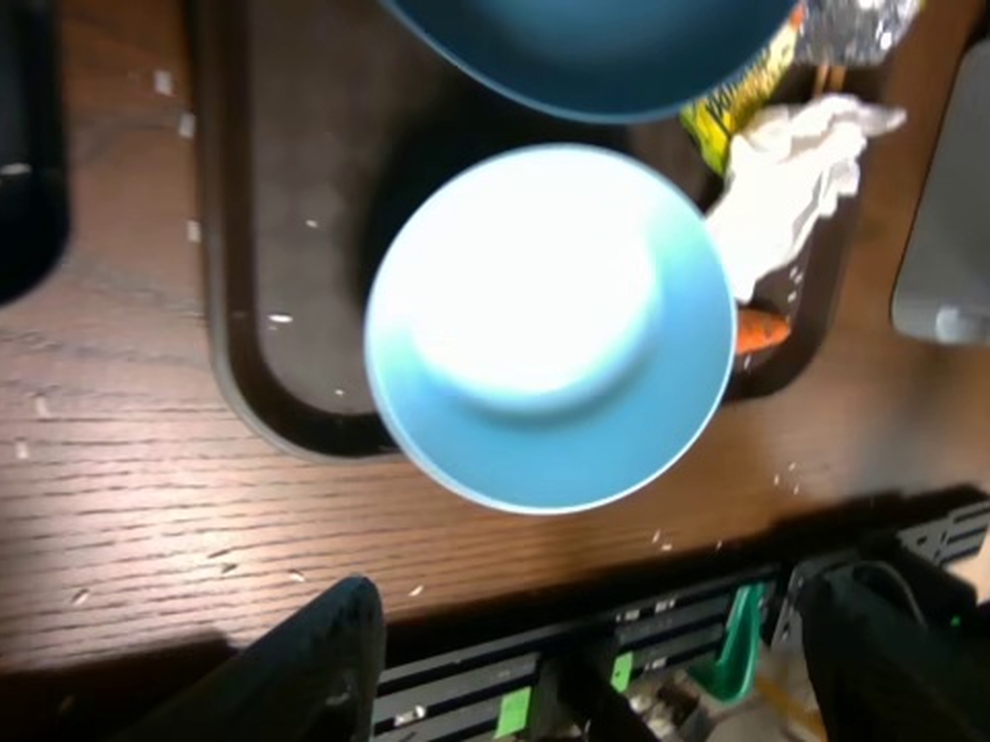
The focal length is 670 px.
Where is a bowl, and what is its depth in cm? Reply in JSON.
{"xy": [551, 312], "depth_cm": 25.5}
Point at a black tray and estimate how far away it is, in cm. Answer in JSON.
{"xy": [345, 120], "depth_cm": 21.4}
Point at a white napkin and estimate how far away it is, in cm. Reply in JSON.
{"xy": [793, 167], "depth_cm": 30.6}
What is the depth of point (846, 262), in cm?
38.5
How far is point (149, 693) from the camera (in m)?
0.237
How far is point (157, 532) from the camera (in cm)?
22.2
